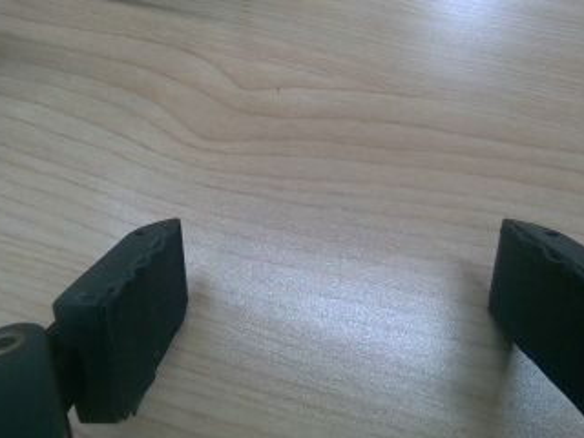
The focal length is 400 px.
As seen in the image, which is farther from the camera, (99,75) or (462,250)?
(99,75)

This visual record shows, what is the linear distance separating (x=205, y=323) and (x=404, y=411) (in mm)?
54

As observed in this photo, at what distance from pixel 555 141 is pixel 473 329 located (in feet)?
0.238

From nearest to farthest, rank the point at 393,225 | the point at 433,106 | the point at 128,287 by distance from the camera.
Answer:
1. the point at 128,287
2. the point at 393,225
3. the point at 433,106

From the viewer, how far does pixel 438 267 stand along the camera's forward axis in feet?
0.359

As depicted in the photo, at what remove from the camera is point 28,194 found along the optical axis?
12.3 centimetres

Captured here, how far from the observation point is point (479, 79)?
14.1cm

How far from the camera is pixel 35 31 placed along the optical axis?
0.160 m

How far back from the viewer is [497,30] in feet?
0.503

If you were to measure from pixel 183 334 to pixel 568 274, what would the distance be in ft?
0.283

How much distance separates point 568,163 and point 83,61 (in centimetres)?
17.5

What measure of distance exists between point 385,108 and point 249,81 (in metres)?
0.050

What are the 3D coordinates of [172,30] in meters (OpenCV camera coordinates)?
(-0.047, -0.075, 0.158)

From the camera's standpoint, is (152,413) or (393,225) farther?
(393,225)

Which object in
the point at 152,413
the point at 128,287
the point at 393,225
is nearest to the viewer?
the point at 128,287

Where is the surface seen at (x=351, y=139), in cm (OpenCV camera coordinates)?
(2.0, -2.6, 13.0)

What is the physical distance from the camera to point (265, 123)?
13.5 cm

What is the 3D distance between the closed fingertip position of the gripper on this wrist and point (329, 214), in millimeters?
10

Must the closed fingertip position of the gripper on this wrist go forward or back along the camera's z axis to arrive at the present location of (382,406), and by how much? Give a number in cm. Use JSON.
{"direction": "back", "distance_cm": 1.8}

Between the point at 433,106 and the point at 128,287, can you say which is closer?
the point at 128,287

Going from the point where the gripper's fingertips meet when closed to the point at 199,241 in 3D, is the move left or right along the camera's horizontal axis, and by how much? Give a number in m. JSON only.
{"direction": "left", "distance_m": 0.039}

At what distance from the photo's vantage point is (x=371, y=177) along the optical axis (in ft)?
0.405

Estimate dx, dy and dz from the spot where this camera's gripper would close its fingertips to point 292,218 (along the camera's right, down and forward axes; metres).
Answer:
(-0.012, -0.007, 0.006)

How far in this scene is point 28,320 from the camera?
0.344ft

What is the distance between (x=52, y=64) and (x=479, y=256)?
163 millimetres

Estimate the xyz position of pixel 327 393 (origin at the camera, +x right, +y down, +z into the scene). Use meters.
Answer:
(0.009, 0.042, 0.095)

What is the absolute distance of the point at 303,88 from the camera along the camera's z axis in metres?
0.141
